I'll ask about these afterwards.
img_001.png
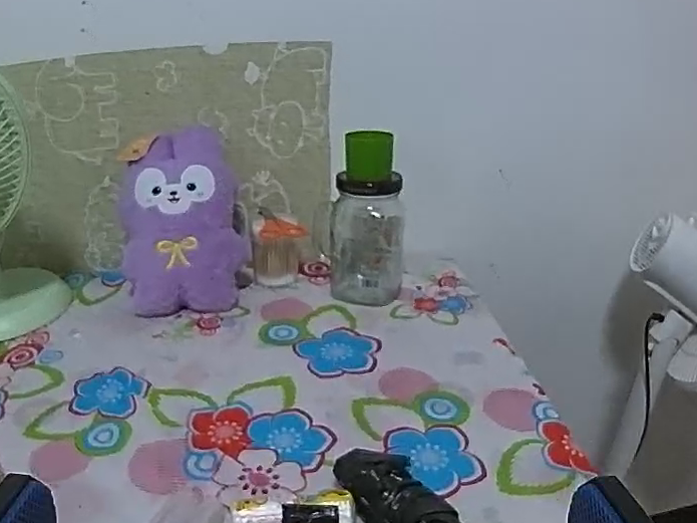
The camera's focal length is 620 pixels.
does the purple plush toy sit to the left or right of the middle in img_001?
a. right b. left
b.

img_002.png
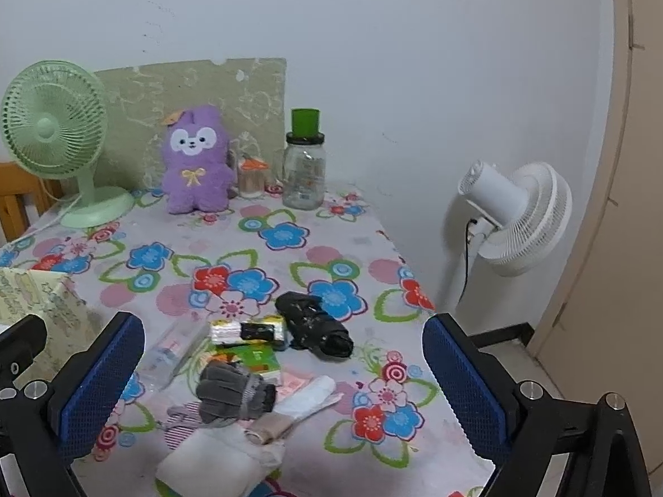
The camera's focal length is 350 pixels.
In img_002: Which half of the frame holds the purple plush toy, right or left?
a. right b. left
b.

